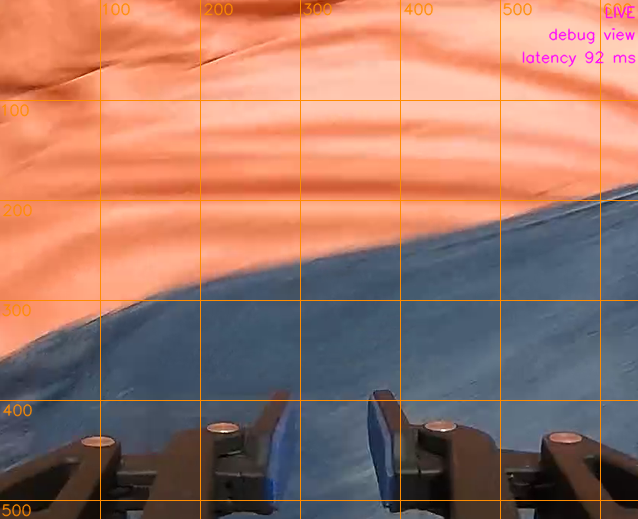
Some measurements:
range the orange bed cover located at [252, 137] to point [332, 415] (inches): 12.6
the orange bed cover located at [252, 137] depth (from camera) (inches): 19.8
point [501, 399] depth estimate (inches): 10.5
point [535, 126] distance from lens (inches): 18.3
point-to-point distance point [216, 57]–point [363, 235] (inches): 16.7
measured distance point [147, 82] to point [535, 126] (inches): 17.6
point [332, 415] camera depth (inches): 9.6
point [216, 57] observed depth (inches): 27.2
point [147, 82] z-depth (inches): 25.2
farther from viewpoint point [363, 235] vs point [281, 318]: point [363, 235]
